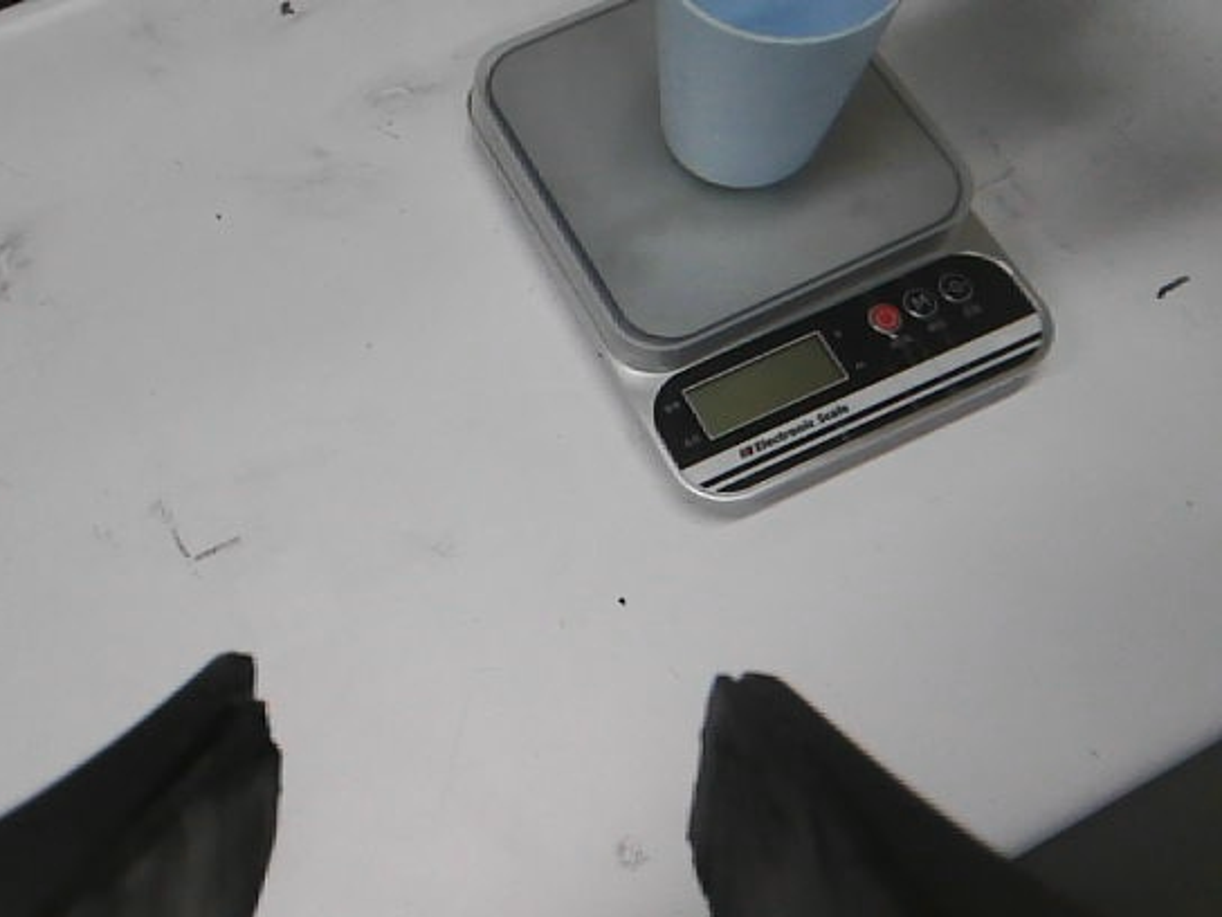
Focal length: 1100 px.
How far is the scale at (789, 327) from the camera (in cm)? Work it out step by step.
Actual span ≈ 14.5 cm
Edge pixels: (584, 314), (926, 121)
Span in pixels = √((926 − 584)² + (314 − 121)²) = 393 px
Depth = focal length × actual span / span in pixels = 1100 × 14.5 / 393 = 40.6 cm
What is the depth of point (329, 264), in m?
0.431
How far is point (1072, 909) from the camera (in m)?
0.076
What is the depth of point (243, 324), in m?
0.421
